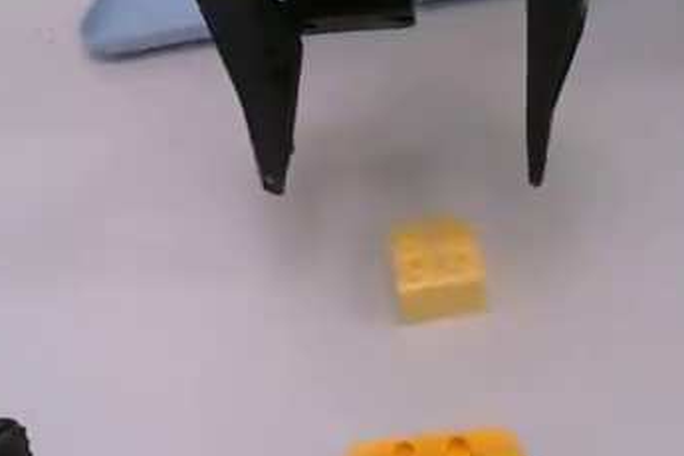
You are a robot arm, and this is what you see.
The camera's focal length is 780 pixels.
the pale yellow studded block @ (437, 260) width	3.3 centimeters.
